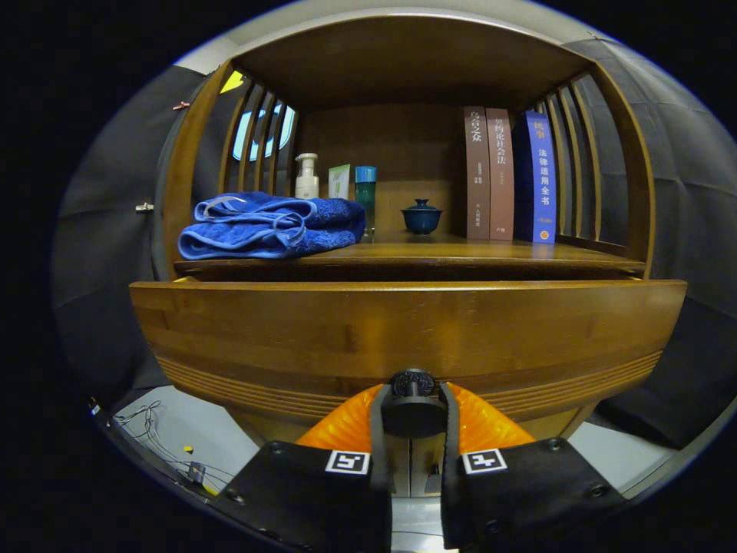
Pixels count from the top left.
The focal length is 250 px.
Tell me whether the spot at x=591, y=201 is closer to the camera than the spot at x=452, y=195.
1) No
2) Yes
2
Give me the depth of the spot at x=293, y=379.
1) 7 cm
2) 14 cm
2
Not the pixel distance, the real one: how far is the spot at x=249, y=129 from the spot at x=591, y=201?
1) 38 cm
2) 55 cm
2
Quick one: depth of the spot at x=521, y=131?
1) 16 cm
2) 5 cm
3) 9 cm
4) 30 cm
4
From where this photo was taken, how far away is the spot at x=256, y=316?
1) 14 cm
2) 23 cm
1
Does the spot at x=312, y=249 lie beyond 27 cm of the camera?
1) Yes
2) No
2
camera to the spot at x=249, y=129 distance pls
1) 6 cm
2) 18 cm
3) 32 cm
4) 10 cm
3
